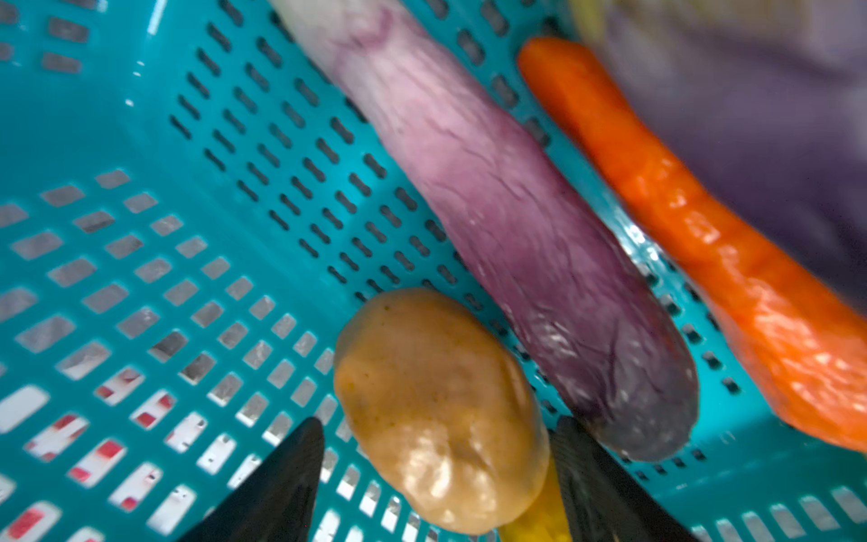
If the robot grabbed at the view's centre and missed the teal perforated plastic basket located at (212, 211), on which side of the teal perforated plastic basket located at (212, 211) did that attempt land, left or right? right
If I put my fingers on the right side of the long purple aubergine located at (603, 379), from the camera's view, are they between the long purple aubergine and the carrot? yes
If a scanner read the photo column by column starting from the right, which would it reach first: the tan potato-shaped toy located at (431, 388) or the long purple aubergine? the long purple aubergine
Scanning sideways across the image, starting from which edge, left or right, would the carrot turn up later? left
